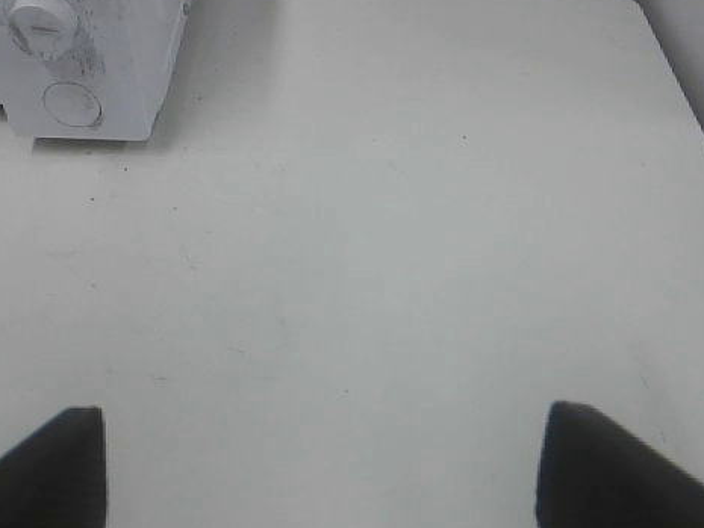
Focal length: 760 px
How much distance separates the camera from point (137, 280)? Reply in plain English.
17.7 inches or so.
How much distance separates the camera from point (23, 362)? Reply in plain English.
16.1 inches or so.
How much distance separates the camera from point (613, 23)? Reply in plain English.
26.2 inches or so.
